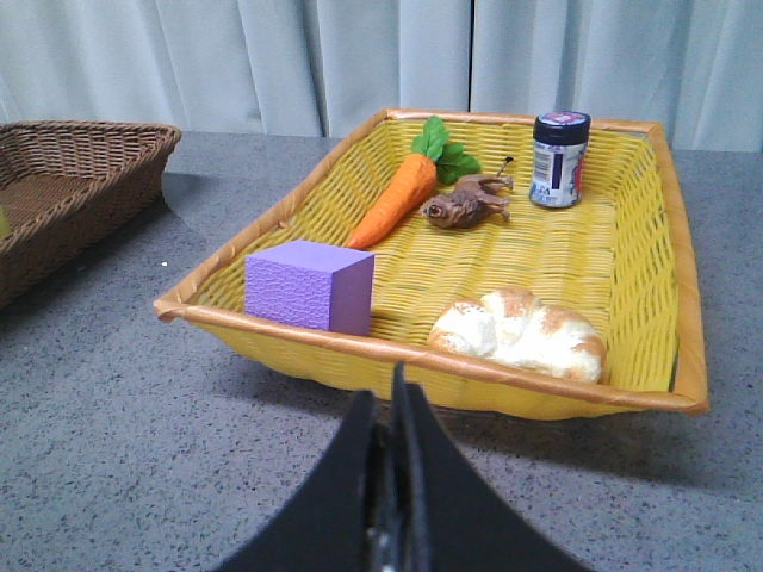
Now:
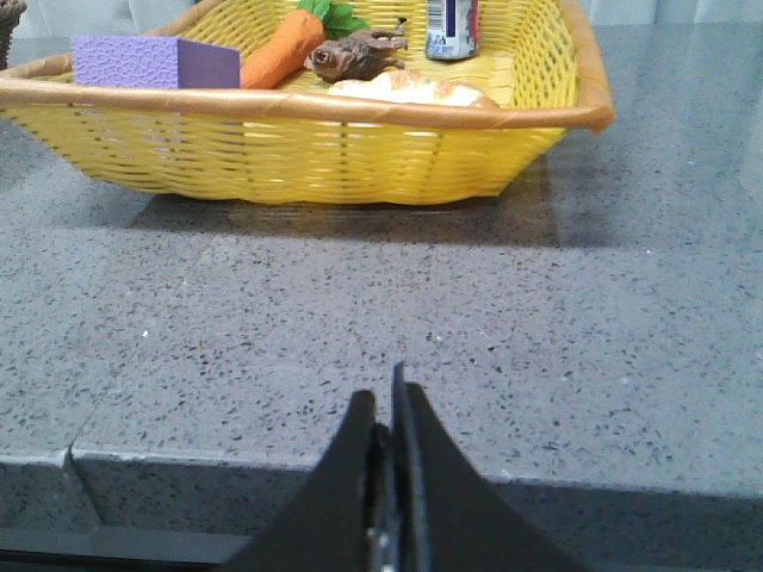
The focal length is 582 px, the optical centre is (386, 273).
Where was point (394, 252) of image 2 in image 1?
[499, 466]
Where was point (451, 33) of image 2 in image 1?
[555, 186]
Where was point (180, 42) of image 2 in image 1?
[334, 275]
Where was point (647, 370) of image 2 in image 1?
out of view
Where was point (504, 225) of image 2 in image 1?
[600, 444]
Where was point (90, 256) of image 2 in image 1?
[246, 437]
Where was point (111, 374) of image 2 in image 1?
out of view
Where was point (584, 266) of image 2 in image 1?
[672, 510]
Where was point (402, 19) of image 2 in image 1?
[509, 158]
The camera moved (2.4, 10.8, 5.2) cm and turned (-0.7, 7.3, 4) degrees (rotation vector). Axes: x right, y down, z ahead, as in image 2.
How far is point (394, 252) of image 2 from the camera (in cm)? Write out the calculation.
Match in image 1: (499, 466)
Lens distortion: small
With the camera's turn undone = (499, 466) rotated by (0.7, -7.3, -4) degrees = (436, 449)
Disparity in y = 449 - 252 = 197 px
Pixels from centre = 449 - 273 = 176 px
Depth = (focal length * move down - pixels from centre * move ahead) / disparity = (582 * 10.8 - 176 * 5.2) / 197 = (6285.6 - 915.2) / 197 = 5370.4 / 197 = 27.3 cm
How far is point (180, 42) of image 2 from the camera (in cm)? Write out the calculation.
Match in image 1: (334, 275)
Lens distortion: small
With the camera's turn undone = (334, 275) rotated by (0.7, -7.3, -4) degrees = (258, 274)
Disparity in y = 274 - 42 = 232 px
Pixels from centre = 274 - 273 = 1 px
Depth = (focal length * move down - pixels from centre * move ahead) / disparity = (582 * 10.8 - 1 * 5.2) / 232 = (6285.6 - 5.2) / 232 = 6280.4 / 232 = 27.1 cm
